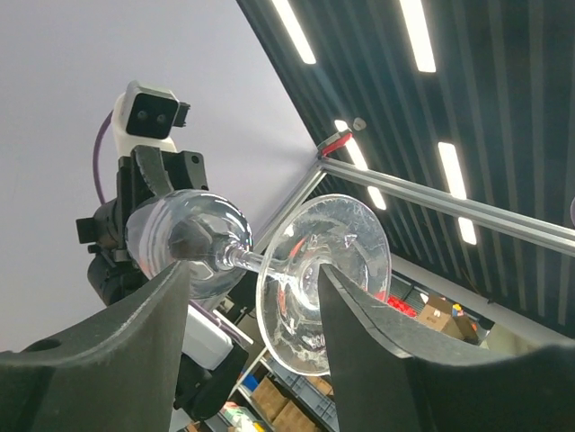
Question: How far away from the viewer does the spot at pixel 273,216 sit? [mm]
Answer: That's 1042 mm.

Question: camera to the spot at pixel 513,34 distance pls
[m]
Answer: It's 1.896 m away.

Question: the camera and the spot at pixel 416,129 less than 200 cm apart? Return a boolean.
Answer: false

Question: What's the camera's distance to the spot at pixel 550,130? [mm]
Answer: I'd say 2201 mm.

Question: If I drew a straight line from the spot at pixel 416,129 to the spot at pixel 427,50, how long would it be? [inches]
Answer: It's about 32.4 in.

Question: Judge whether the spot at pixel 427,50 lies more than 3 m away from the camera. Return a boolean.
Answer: false

